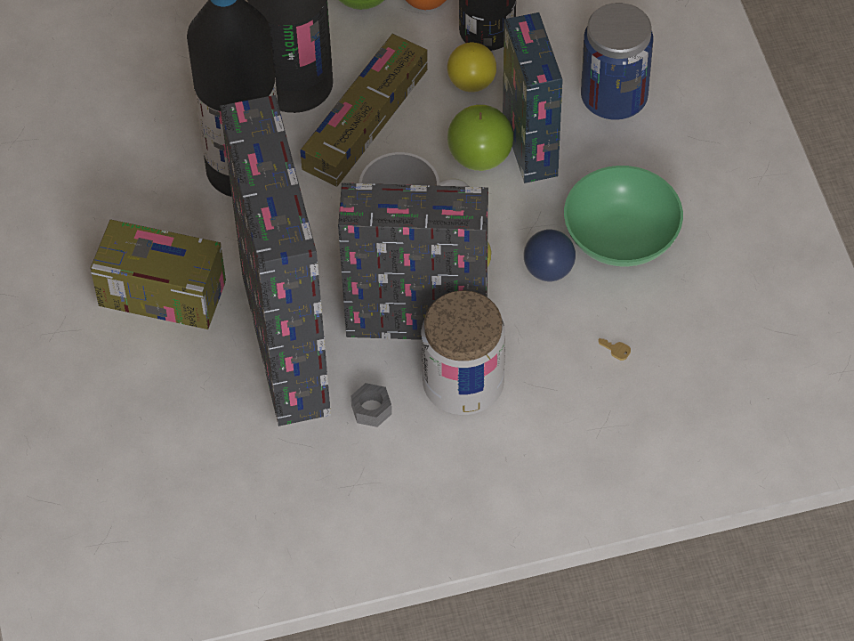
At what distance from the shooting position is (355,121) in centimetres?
289.0

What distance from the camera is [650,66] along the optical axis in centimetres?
289.5

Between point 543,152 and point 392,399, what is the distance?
0.34 meters

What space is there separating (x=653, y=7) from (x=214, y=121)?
1.888 ft

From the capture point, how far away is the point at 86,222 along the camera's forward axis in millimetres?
2867

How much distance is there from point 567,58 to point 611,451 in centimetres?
52.8

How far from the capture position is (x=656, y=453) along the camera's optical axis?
8.837 ft

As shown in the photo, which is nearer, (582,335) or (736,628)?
(582,335)

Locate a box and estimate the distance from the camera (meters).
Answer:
(277, 259), 2.467 meters

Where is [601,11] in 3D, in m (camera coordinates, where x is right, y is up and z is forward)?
(0.194, 0.343, 2.862)

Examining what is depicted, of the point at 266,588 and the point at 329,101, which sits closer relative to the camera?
the point at 266,588

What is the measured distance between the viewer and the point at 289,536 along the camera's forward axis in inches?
104.16

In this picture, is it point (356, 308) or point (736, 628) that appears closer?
point (356, 308)

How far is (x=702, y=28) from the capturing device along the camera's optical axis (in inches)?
118.36

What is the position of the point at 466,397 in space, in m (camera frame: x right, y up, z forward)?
(0.041, -0.080, 2.686)

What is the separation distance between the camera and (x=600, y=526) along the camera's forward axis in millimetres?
2647

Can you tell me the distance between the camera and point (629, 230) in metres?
2.85

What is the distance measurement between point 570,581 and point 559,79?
1.10 metres
